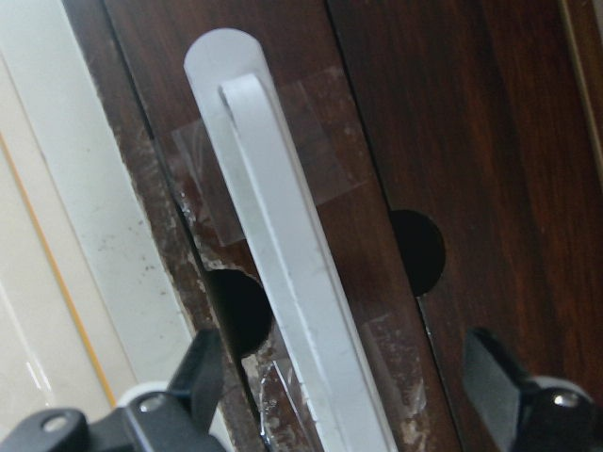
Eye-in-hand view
(1) how far apart point [21, 275] and point [260, 368]
Measure in inches.
Solution: 3.9
(2) How long would a straight line from point [329, 264] to point [265, 72] be in inches?
Solution: 3.0
(3) I'd like to know the distance between point [476, 237] and point [8, 213]. Measure in inches.
Solution: 7.4
(4) Am I right that point [476, 237] is closer to the camera than point [329, 264], or not? Write 1 for yes and 0 for no.
Solution: 0
